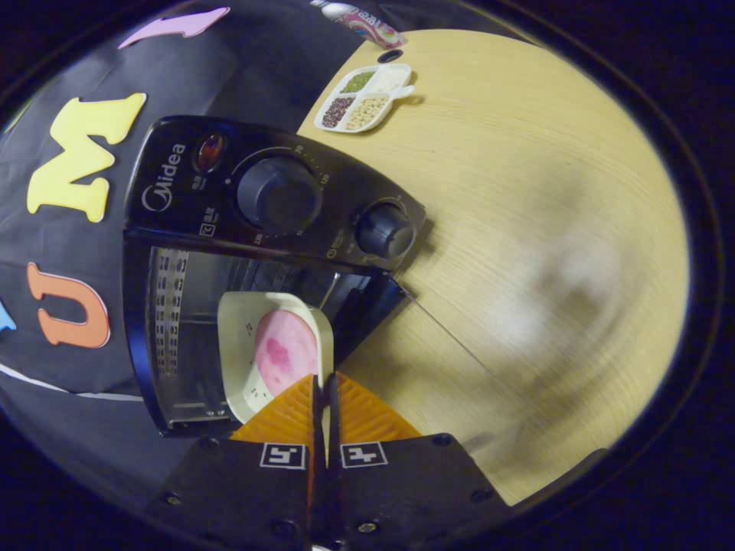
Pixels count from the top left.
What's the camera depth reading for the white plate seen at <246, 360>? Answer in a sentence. Its depth is about 0.210 m.
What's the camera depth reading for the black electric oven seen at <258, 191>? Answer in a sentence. Its depth is about 0.079 m.
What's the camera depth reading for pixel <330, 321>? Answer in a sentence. Its depth is about 0.212 m.
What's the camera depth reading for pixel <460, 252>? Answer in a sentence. Its depth is about 0.189 m.
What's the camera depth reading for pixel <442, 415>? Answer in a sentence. Its depth is about 0.173 m.
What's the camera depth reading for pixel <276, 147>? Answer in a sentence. Its depth is about 0.083 m.
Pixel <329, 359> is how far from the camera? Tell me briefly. About 0.135 m from the camera.
